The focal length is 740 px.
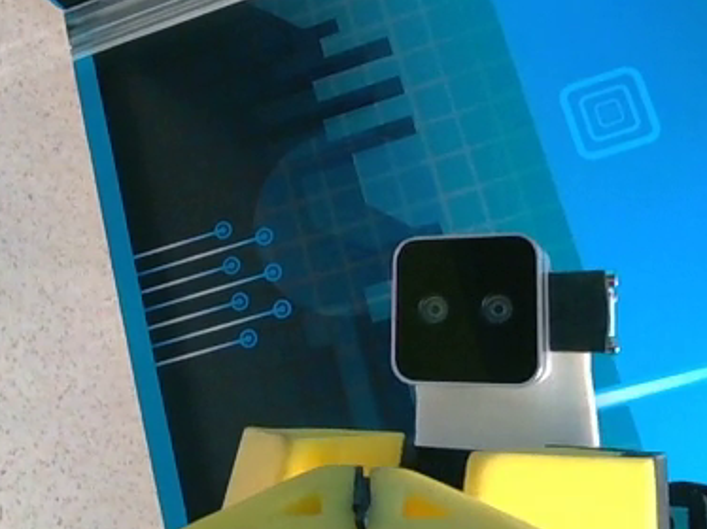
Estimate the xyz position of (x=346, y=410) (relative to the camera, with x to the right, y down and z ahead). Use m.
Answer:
(-0.006, 0.134, 0.682)

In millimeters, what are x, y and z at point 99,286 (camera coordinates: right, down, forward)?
(-220, 19, 639)

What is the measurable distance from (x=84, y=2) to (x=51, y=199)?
26.7cm

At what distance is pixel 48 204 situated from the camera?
592mm

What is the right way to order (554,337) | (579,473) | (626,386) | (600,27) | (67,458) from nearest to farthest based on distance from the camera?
1. (579,473)
2. (554,337)
3. (67,458)
4. (626,386)
5. (600,27)

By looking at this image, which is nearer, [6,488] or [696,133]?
[6,488]

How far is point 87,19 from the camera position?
75.5 cm

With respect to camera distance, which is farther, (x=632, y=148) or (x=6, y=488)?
(x=632, y=148)

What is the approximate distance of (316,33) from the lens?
0.741 m

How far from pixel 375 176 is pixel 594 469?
60.2cm

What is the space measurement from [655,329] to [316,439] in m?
0.568

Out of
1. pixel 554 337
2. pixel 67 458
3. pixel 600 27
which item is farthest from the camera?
pixel 600 27

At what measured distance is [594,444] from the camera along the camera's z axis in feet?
0.630

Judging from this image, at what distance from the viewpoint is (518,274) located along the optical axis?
199mm

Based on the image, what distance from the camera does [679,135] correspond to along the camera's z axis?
2.141 ft

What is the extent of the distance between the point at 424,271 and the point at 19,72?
52.6 centimetres

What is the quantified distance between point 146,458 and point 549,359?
510mm

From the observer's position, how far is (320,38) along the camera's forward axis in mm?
740

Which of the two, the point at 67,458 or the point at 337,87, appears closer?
the point at 67,458

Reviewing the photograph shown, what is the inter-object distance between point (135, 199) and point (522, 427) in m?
0.633

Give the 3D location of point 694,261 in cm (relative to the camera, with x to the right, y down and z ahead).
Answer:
(29.6, -0.3, 63.6)

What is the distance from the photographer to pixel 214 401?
0.709 m

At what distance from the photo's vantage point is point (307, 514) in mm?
79
